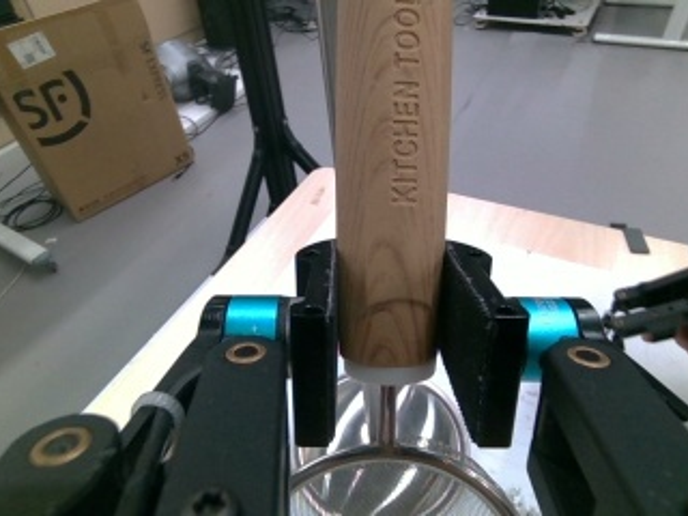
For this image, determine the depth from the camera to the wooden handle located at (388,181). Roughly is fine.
9cm
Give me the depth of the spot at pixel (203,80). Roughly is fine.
215cm
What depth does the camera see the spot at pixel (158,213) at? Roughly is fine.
170cm
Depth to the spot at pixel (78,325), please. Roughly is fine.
132cm
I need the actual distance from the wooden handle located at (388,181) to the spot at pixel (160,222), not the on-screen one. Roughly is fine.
170cm
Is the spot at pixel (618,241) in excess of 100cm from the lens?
No
